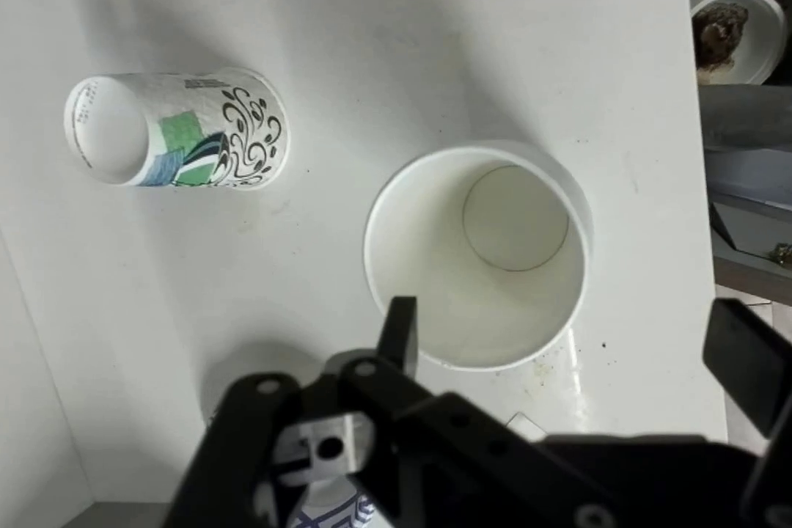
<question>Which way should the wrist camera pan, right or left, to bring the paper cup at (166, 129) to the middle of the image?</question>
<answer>Left.</answer>
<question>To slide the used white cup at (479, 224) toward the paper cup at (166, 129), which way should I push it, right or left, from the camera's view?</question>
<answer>Left.</answer>
